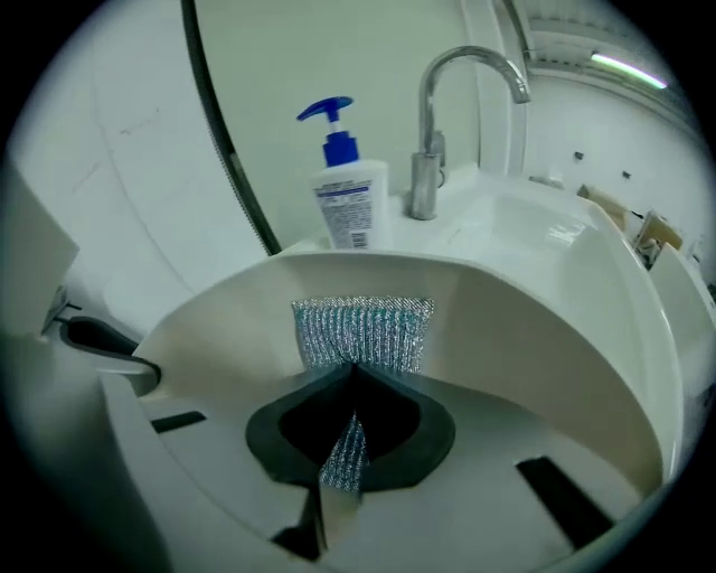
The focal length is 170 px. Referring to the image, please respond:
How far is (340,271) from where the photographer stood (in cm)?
11.6

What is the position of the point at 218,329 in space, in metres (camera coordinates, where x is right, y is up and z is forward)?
(-0.124, -0.041, 0.122)

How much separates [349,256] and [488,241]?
462 mm

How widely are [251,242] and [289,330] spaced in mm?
112

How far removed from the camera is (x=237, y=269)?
0.554 feet

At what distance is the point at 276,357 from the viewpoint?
13.0 cm

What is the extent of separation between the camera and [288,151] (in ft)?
0.750

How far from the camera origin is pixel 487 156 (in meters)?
0.886

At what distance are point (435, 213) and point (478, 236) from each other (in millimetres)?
170

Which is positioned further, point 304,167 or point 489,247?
point 489,247

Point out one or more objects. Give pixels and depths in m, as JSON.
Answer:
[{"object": "scrubber", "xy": [364, 332], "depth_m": 0.114}]

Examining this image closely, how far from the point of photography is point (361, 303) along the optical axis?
117mm

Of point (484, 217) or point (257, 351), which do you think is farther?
point (484, 217)

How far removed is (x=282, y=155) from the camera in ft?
0.741

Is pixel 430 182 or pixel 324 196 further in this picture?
pixel 430 182

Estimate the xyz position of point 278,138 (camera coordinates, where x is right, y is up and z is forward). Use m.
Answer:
(-0.130, 0.237, 0.209)

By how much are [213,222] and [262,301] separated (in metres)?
0.101

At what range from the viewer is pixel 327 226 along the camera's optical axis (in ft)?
0.555
